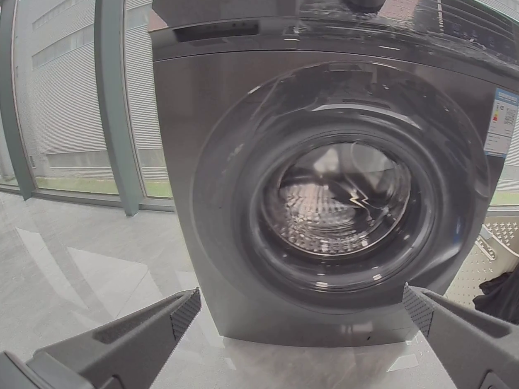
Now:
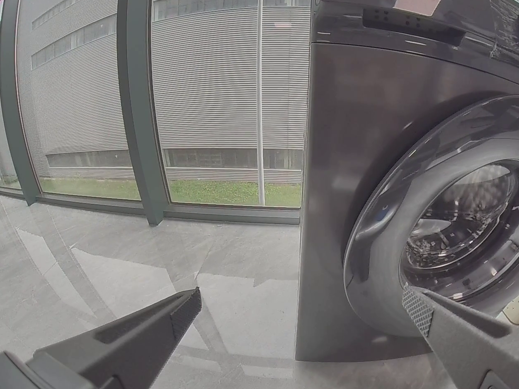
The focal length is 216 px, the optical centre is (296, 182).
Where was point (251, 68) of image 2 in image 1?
hidden
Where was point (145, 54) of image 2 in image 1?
[120, 62]
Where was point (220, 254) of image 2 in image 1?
[181, 241]
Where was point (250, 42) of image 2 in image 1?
hidden
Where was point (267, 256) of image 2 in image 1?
hidden
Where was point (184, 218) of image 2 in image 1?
[157, 210]
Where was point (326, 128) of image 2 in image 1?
[168, 122]
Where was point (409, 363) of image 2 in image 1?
[332, 355]
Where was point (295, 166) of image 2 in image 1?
hidden
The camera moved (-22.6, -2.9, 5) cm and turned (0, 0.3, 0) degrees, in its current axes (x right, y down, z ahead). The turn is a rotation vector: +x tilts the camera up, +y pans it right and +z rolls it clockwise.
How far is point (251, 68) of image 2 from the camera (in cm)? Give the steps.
Match in image 1: hidden, so can't triangulate
Estimated depth ~ 86.2 cm
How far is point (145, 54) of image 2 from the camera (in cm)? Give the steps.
Match in image 1: (120, 62)
Lens distortion: too large to triangulate
Estimated depth ~ 80.3 cm
